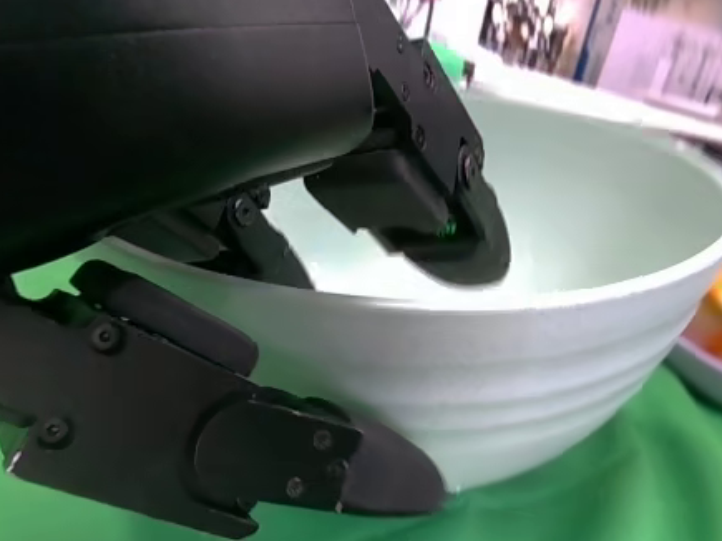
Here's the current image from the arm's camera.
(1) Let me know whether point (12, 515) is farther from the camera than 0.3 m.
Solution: No
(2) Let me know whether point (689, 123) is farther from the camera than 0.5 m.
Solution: Yes
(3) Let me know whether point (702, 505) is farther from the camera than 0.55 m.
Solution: No
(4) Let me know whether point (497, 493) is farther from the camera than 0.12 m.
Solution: Yes
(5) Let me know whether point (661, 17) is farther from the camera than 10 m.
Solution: No
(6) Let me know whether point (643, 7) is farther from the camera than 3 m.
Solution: Yes
